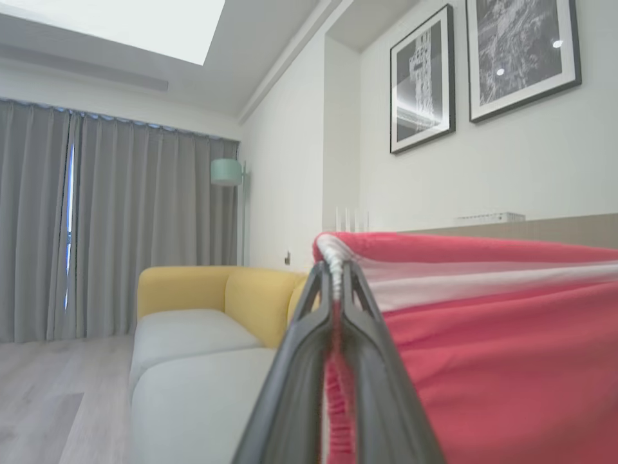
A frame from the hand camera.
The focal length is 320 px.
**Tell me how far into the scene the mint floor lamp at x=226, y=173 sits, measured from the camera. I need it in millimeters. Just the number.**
3040

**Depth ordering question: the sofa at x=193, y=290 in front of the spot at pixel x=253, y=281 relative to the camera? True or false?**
False

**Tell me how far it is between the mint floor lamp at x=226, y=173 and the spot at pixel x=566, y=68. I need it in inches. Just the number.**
103.4

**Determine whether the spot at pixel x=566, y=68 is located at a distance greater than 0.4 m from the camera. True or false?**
True

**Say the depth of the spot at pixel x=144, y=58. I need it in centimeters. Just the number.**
268.6

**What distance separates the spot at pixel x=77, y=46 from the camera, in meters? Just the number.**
2.531

